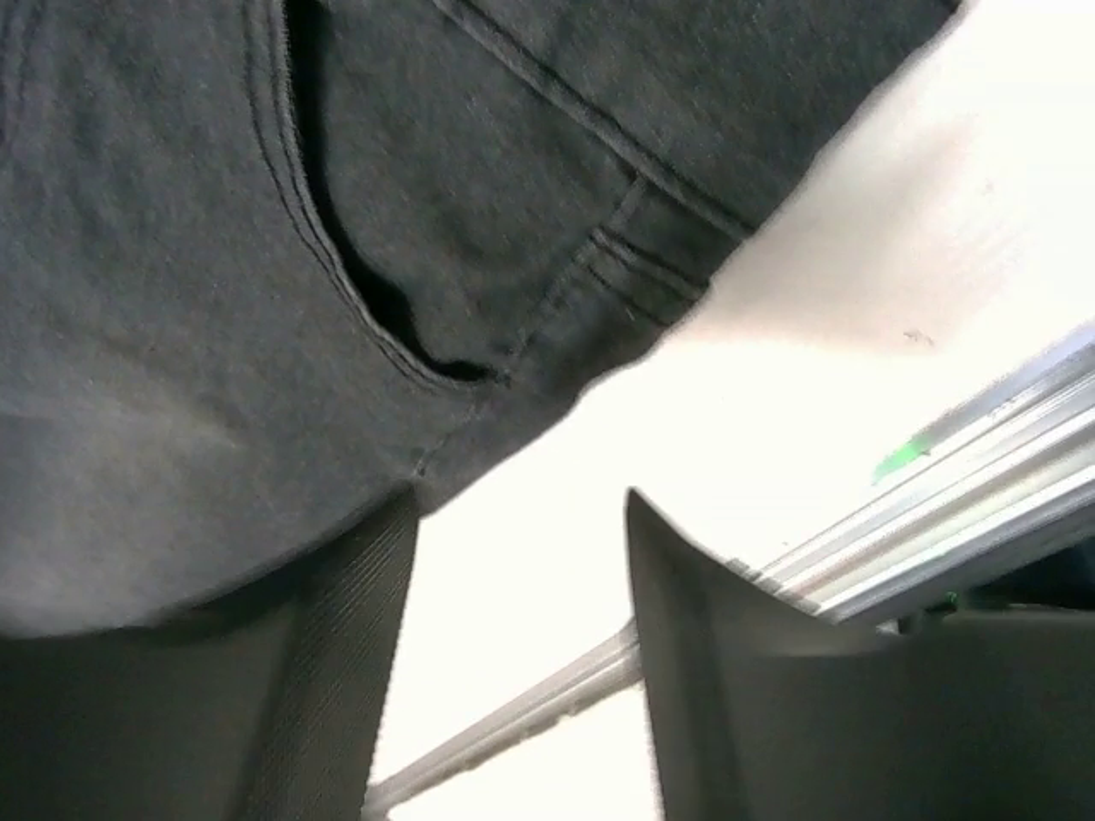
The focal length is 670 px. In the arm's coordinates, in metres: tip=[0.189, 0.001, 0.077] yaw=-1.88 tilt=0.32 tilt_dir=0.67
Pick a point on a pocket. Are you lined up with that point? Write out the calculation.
Pocket: pixel (396, 327)
Where the gripper would land: (565, 388)
Gap right in the image ≈ -0.046 m
Gap up in the image ≈ 0.012 m
Image right, in the arm's axes = (cos(yaw), sin(yaw)) = (cos(-1.88), sin(-1.88)) = (-0.304, -0.953)
Image up, in the arm's axes = (-sin(yaw), cos(yaw)) = (0.953, -0.304)
Move = gap right × image right + gap up × image up = -0.046 × (-0.304, -0.953) + 0.012 × (0.953, -0.304) = (0.025, 0.040) m
New position = tip + move = (0.189, 0.001) + (0.025, 0.040) = (0.214, 0.041) m
Length of the move = √(0.025² + 0.040²) = 0.047 m
Lined up (within 0.02 m)? 0.047 ≥ 0.02, so no
